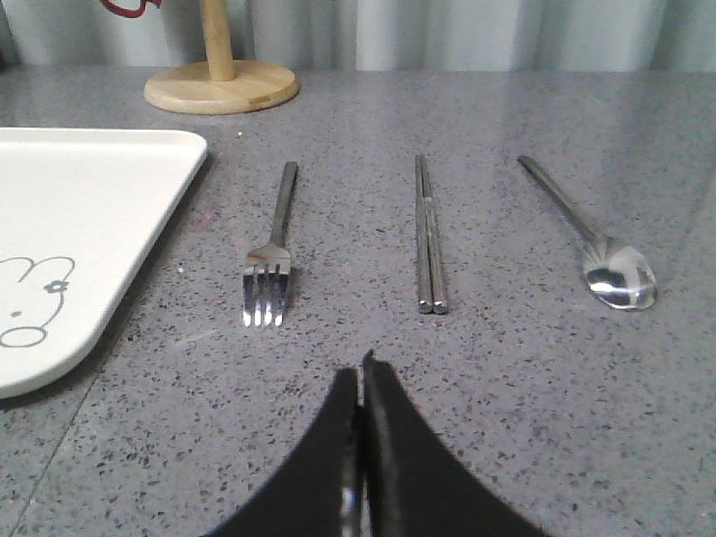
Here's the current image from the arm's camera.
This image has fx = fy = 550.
How far ahead, along the approach direction, is the handle at (292, 168) from the gripper fingers? Tell me briefly. 11.9 inches ahead.
How far are the pincers' tips from the spoon? Tell me briefly. It's 8.6 inches.
Please tell me the depth of the fork as seen from the camera. Tell me briefly. It's about 11.1 inches away.
In this wrist-cam shot, is the fork on the left or the right side of the fingers? Tell me briefly. Left, I think.
Whether the handle at (292, 168) is to the gripper's right. True or false? False.
